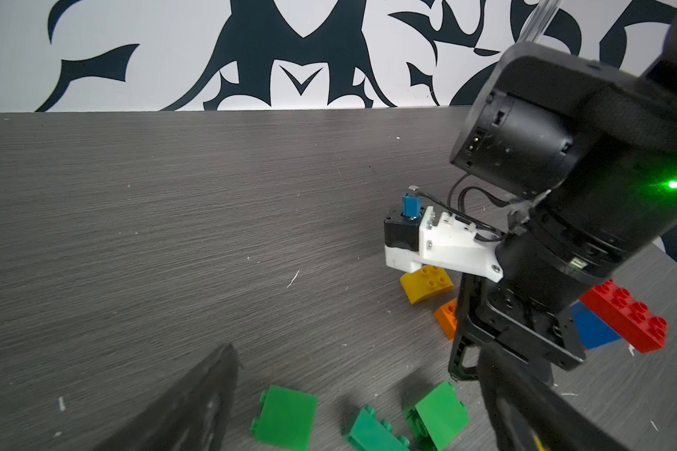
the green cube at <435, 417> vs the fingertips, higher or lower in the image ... lower
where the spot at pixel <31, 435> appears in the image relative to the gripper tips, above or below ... below
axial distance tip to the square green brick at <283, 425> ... 4 cm
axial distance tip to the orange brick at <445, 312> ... 15 cm
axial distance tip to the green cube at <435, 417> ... 5 cm
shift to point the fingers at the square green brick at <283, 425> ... 5 cm to the left, 12 cm down
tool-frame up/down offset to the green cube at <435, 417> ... 14 cm down
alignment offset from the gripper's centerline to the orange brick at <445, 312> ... 11 cm to the right, 13 cm down
